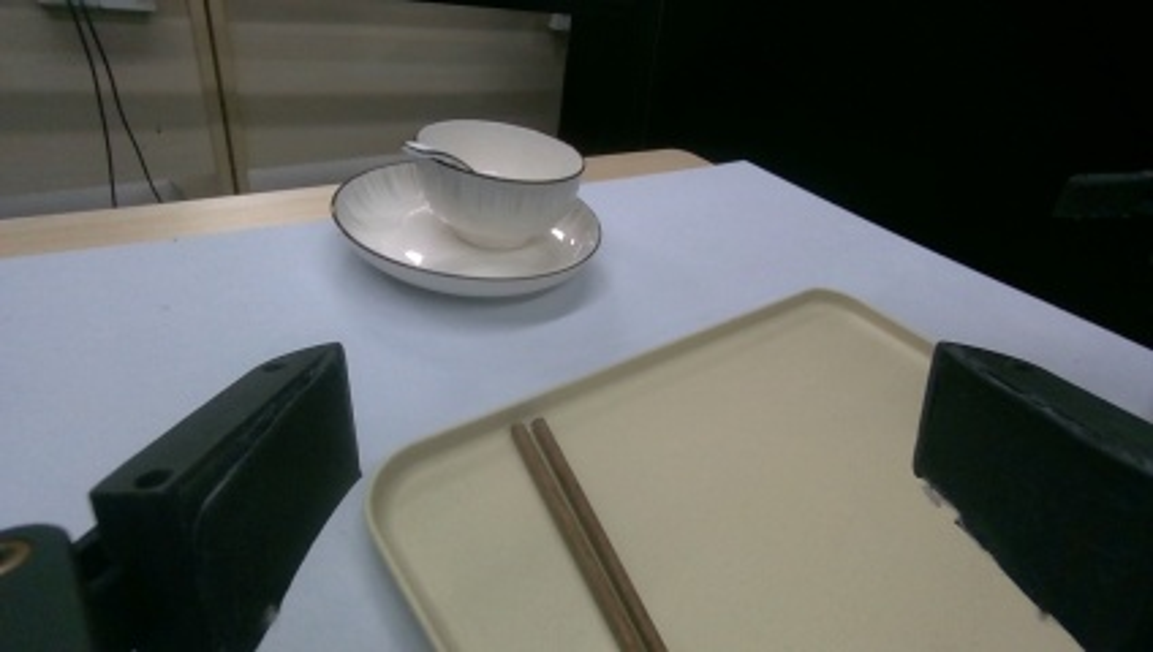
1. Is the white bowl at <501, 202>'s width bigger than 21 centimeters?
no
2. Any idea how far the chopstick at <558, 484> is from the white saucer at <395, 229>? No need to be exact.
24 centimeters
